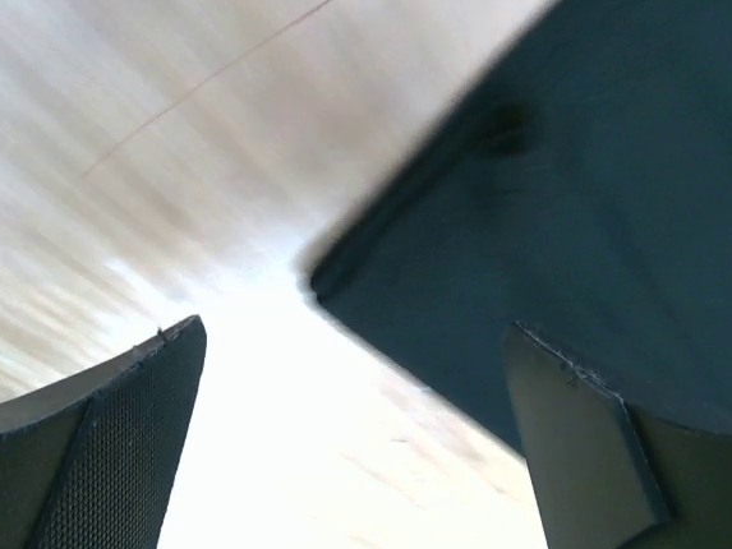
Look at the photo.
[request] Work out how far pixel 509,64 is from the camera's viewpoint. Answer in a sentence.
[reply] Pixel 509,64 is at a depth of 181 millimeters.
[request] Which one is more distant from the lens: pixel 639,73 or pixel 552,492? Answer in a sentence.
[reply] Checking pixel 639,73 against pixel 552,492, the farther from the camera turns out to be pixel 639,73.
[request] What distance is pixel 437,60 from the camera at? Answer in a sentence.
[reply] The z-distance from the camera to pixel 437,60 is 173 millimeters.
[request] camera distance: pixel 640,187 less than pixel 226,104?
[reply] no
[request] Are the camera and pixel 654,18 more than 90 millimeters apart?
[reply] yes
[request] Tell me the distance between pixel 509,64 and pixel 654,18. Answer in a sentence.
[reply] The Euclidean distance from pixel 509,64 to pixel 654,18 measures 64 millimeters.
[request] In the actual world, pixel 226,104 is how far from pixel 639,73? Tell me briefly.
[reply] Straight-line distance, pixel 226,104 to pixel 639,73: 161 millimeters.
